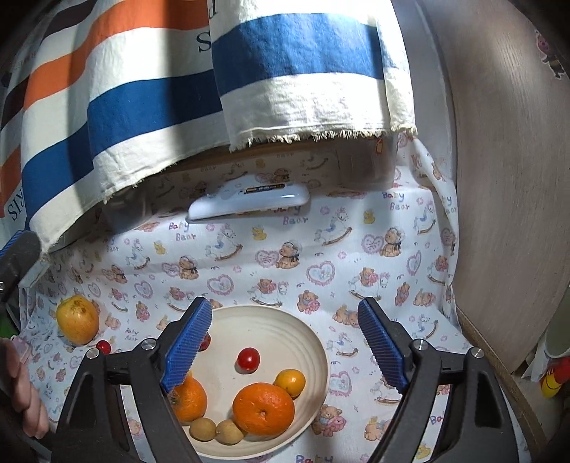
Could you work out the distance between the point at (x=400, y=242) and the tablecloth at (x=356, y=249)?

0.058 m

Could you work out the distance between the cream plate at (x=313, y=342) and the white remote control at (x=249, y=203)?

0.161 m

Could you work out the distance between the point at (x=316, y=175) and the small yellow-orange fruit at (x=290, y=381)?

0.279 m

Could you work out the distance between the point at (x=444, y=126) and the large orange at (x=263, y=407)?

0.374 m

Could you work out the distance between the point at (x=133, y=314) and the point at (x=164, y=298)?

0.080 m

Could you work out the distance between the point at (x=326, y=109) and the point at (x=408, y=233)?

0.182 m

